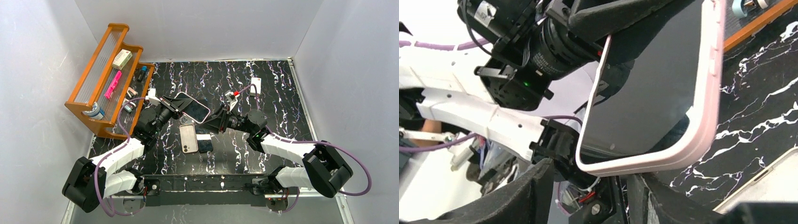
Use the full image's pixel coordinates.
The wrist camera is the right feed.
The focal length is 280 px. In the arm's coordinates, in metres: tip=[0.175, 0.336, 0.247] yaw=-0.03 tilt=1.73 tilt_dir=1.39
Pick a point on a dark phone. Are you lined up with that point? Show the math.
Dark phone: at (646, 96)
Where the gripper would land if it went straight down: (588, 164)
Gap right in the picture ≈ 0.048 m
Gap up in the picture ≈ -0.003 m
Picture right, in the arm's axes = (cos(yaw), sin(yaw)) = (cos(-0.03), sin(-0.03)) = (1.000, -0.030)
Picture up, in the arm's axes = (-sin(yaw), cos(yaw)) = (0.030, 1.000)
Move = gap right * picture right + gap up * picture up = 0.048 * (1.000, -0.030) + (-0.003) * (0.030, 1.000) = (0.048, -0.004) m
Target = tip + move = (0.175, 0.336) + (0.048, -0.004) = (0.223, 0.332) m
Length of the move = sqrt(0.048^2 + (-0.004)^2) = 0.048 m
Lined up (within 0.02 m)? 0.048 >= 0.02, so no
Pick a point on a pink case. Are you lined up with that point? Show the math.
Pink case: at (709, 90)
Where the gripper would land if it went straight down: (588, 164)
Gap right in the picture ≈ 0.072 m
Gap up in the picture ≈ -0.023 m (as if seen from straight overhead; perspective puts the point's pixel above the landing spot)
Picture right, in the arm's axes = (cos(yaw), sin(yaw)) = (cos(-0.03), sin(-0.03)) = (1.000, -0.030)
Picture up, in the arm's axes = (-sin(yaw), cos(yaw)) = (0.030, 1.000)
Move = gap right * picture right + gap up * picture up = 0.072 * (1.000, -0.030) + (-0.023) * (0.030, 1.000) = (0.071, -0.025) m
Target = tip + move = (0.175, 0.336) + (0.071, -0.025) = (0.246, 0.311) m
Length of the move = sqrt(0.071^2 + (-0.025)^2) = 0.075 m
Lined up (within 0.02 m)? 0.075 >= 0.02, so no
